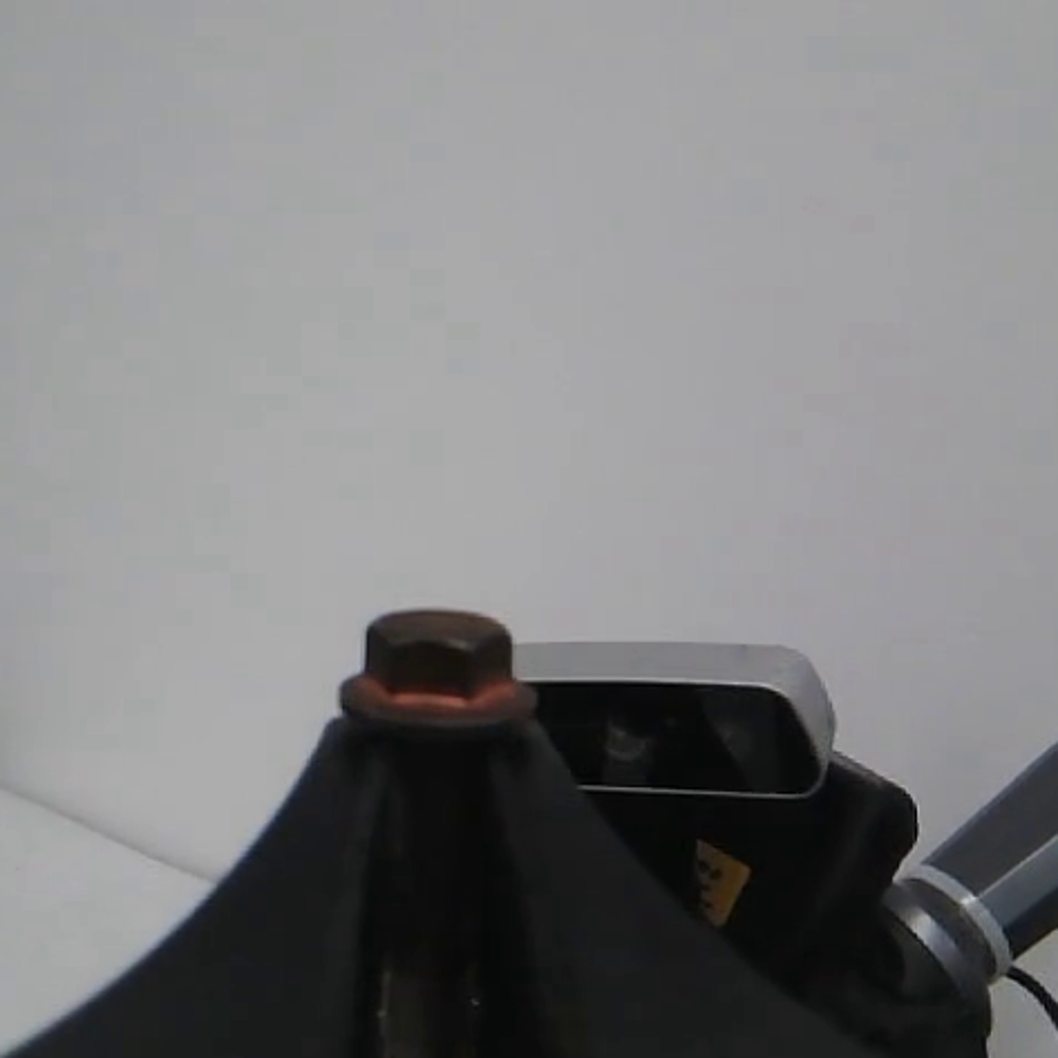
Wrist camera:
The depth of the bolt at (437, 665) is 0.106 meters.
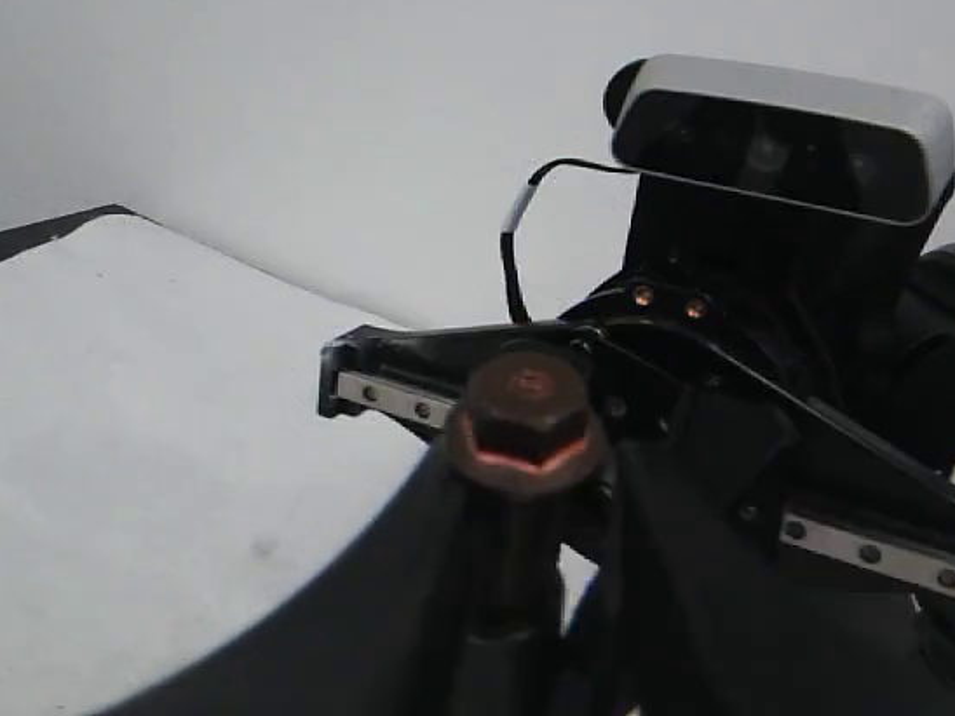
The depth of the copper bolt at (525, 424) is 0.102 meters.
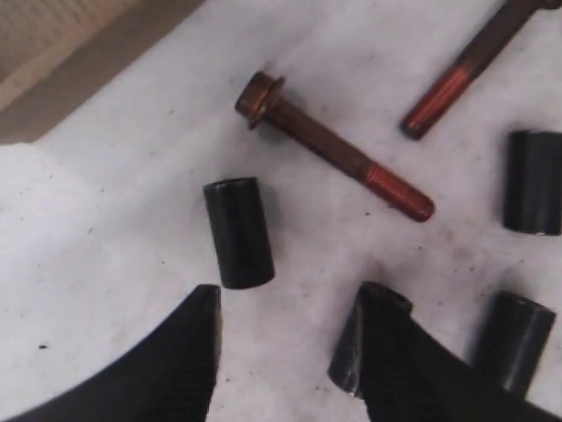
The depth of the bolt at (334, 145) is 0.143 meters.
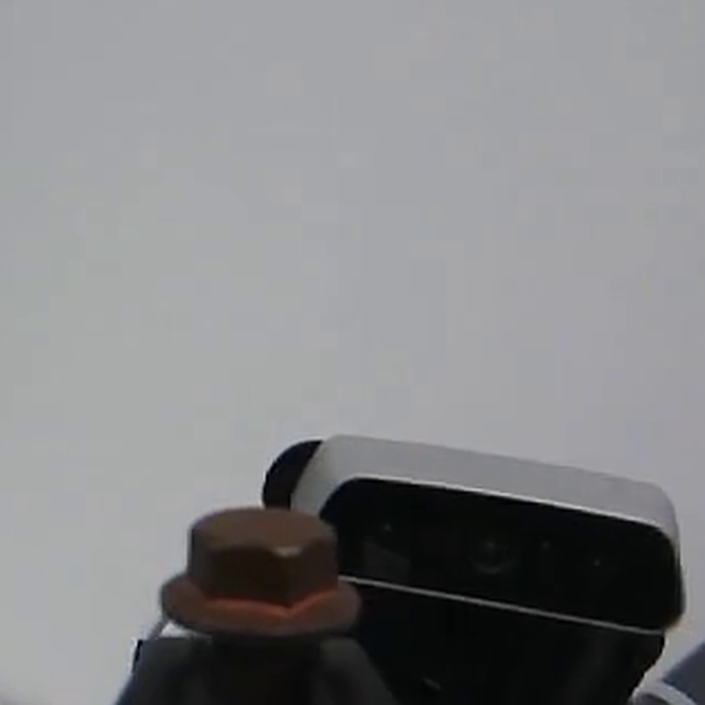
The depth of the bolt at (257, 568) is 0.105 meters.
